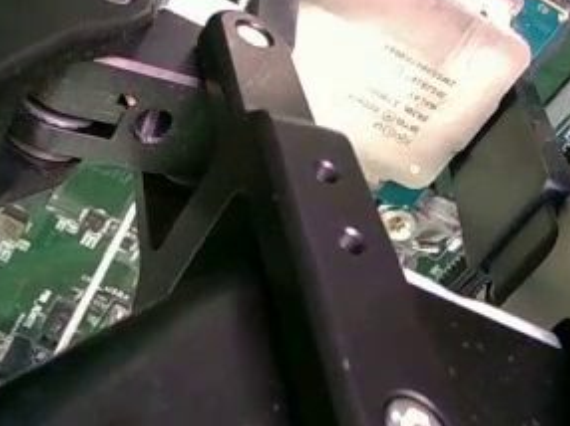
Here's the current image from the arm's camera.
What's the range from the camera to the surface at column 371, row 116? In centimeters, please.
14.4 centimeters
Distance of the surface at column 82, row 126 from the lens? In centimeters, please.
11.0 centimeters
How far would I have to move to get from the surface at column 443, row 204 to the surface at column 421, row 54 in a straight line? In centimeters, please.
4.4 centimeters
